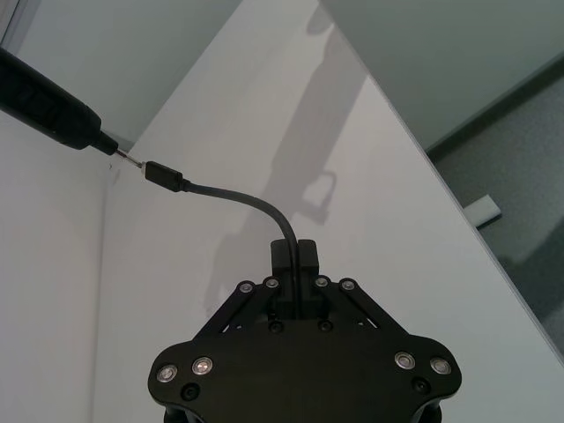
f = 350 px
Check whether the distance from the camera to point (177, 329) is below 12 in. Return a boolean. false
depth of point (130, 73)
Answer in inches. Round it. 32 in
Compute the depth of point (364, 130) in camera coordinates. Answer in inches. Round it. 12 in
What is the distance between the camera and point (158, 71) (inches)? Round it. 32 in
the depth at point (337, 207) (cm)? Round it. 30 cm
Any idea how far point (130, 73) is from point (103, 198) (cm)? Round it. 30 cm
